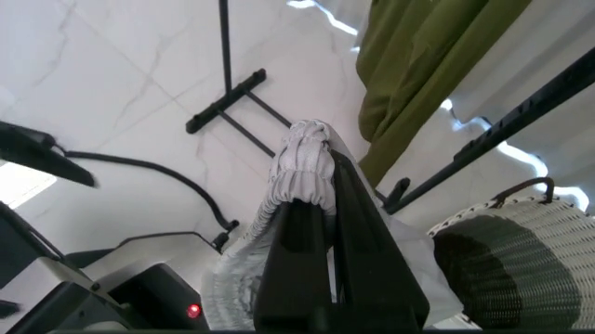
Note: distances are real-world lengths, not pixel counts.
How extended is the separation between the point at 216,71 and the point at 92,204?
0.660m

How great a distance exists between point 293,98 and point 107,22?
2.728 ft

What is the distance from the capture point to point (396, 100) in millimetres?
471

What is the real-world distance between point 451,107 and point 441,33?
3.575 ft

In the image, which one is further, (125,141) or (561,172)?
(561,172)

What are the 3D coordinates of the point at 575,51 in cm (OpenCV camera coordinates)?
(88.2, -36.6, 93.8)

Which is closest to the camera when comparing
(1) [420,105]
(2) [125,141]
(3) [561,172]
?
(1) [420,105]

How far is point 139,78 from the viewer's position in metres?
1.141

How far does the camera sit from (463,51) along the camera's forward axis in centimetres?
34.9

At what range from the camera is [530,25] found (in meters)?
0.950

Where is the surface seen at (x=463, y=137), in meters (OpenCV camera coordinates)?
(0.720, -0.127, 1.285)

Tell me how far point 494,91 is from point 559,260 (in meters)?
0.657

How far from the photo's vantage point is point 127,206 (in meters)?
0.929

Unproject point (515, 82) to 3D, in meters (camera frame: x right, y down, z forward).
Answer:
(0.805, -0.313, 1.089)

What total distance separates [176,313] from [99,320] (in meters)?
0.227

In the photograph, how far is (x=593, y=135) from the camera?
105.6 cm

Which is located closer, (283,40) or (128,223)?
(128,223)

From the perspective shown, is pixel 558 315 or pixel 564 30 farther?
pixel 564 30

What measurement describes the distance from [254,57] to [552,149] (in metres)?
1.276

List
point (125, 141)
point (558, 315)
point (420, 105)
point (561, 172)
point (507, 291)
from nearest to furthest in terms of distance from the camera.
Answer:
point (420, 105) < point (558, 315) < point (507, 291) < point (125, 141) < point (561, 172)

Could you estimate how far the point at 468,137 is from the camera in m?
1.285

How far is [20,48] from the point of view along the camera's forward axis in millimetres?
1087

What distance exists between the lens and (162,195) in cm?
96.6
